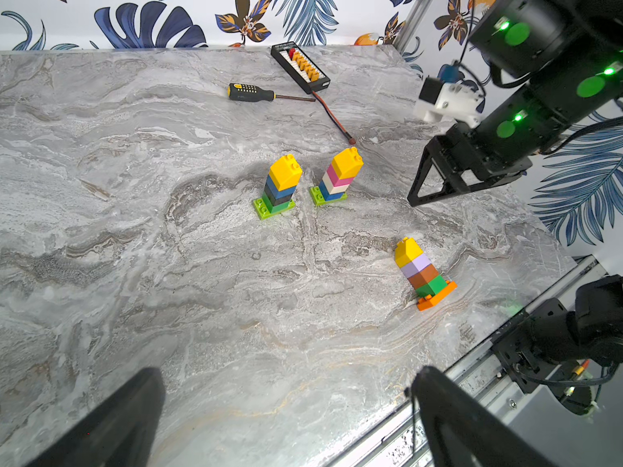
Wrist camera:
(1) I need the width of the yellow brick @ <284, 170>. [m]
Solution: About 0.041 m.
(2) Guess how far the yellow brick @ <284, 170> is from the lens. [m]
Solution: About 0.369 m.
